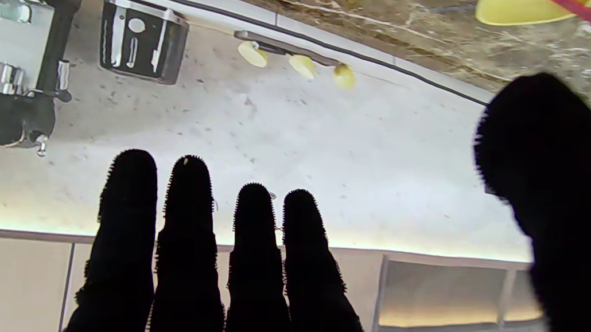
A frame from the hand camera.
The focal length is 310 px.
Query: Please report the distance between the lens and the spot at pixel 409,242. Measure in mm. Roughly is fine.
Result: 539mm
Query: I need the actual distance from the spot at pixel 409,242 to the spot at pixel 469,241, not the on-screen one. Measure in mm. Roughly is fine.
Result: 132mm
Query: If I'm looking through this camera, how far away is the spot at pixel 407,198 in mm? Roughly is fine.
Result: 547mm
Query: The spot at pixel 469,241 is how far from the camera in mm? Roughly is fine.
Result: 594mm
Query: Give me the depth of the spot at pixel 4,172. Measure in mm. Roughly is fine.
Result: 301mm
